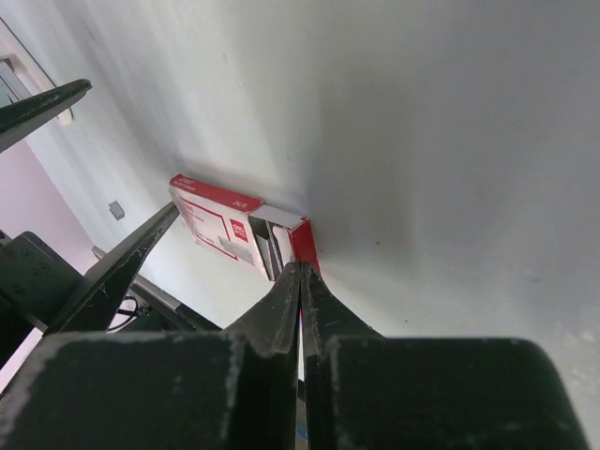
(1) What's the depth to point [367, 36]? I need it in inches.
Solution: 3.3 inches
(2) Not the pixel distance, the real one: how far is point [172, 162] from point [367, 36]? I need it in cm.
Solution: 15.6 centimetres
